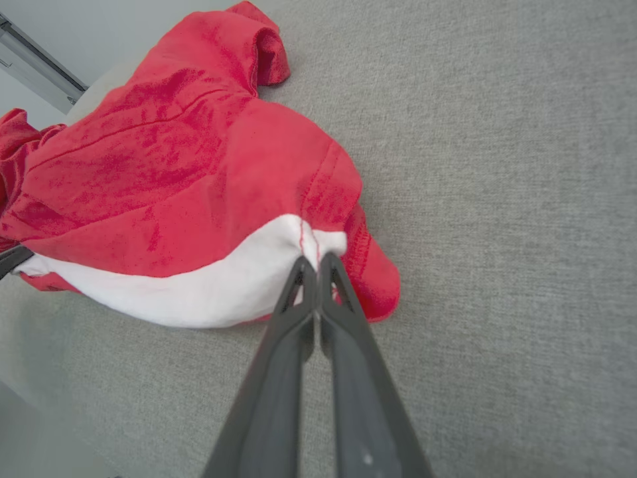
Operator: depth from camera for the spot at pixel 56,151
(in centimeters) Just the number.
Robot: 21.4
Operator: The spot at pixel 454,276 and the spot at pixel 580,428: which one is nearer to the camera?
Robot: spot at pixel 580,428
Operator: Would the spot at pixel 596,437 be farther from the viewpoint than the spot at pixel 533,115?
Robot: No.
Operator: what is distance of the spot at pixel 636,333 to the camera
(in centimeters) Just the number.
Robot: 10.9
